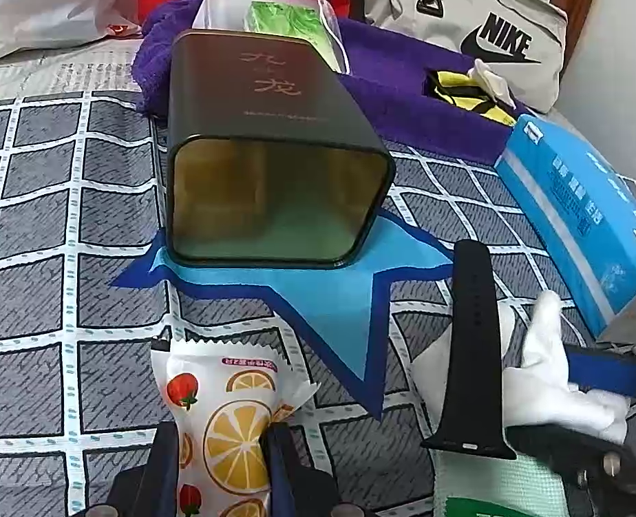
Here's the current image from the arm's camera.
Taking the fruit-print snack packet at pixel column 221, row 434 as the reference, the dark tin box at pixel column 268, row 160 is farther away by 3.5 centimeters.
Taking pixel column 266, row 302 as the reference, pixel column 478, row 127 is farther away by 12.1 centimeters.
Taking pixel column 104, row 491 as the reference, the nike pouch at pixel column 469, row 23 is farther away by 33.8 centimeters.
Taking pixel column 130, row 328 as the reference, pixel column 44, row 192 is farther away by 3.0 centimeters.
